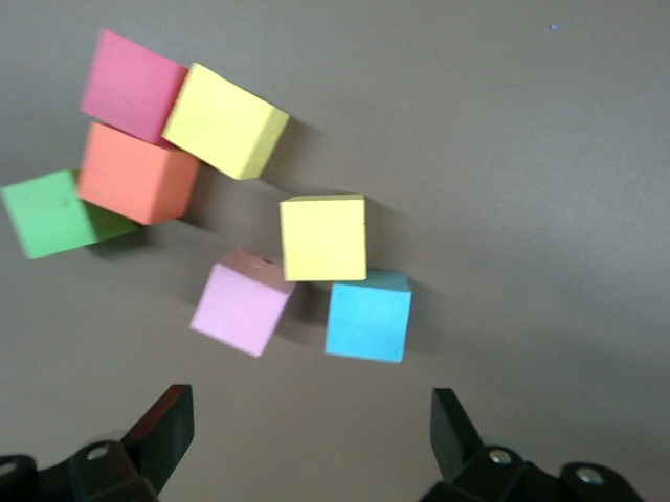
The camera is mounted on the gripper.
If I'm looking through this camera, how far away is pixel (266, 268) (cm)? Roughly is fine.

~35 centimeters

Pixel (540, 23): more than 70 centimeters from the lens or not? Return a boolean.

False

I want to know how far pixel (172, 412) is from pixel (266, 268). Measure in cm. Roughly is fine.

~22 centimeters

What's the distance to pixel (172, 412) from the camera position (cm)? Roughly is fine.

~13 centimeters

